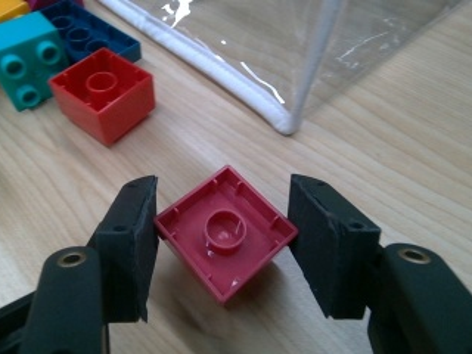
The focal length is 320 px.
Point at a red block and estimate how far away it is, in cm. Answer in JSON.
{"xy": [102, 89], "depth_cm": 14.2}
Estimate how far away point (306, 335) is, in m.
0.102
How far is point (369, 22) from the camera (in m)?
0.206
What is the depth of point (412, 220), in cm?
12.7
